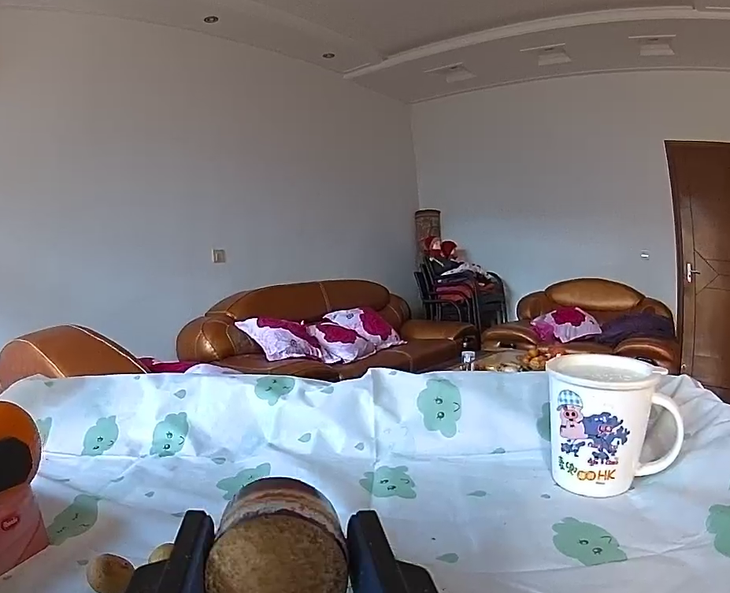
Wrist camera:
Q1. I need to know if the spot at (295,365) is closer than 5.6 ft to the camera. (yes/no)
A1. No.

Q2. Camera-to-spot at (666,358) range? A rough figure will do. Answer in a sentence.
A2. That's 9 ft.

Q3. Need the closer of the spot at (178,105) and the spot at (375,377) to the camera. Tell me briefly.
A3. The spot at (375,377), it seems.

